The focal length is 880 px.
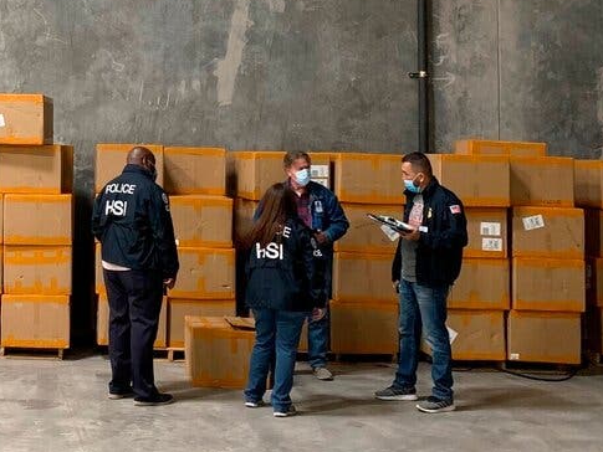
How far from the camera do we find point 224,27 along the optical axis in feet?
28.5

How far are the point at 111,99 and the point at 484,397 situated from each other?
4.55m

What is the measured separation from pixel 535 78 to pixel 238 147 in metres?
3.13

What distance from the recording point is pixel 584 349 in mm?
7975

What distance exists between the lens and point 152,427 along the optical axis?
530 cm

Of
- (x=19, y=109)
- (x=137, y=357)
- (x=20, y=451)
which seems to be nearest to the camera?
(x=20, y=451)

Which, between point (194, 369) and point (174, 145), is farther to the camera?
point (174, 145)

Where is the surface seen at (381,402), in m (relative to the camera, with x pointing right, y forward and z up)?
(0.55, 6.14, -1.23)

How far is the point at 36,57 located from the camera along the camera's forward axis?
8.46 meters

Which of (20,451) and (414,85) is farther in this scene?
(414,85)

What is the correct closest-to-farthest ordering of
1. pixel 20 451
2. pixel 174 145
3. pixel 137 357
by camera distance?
pixel 20 451 < pixel 137 357 < pixel 174 145

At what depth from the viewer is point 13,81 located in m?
8.44

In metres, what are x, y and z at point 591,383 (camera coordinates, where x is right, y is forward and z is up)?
(2.33, 7.13, -1.26)

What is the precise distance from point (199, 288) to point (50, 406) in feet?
6.34

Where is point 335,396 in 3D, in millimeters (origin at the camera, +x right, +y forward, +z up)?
(240, 6316, -1223)

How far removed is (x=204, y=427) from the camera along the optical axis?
17.5ft

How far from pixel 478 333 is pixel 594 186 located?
5.71 ft

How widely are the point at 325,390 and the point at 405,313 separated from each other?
948 mm

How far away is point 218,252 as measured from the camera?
741cm

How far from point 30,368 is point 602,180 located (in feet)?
16.6

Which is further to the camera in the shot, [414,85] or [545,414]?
[414,85]

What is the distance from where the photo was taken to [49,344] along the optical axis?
24.3 feet

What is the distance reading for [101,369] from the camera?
7.13 m
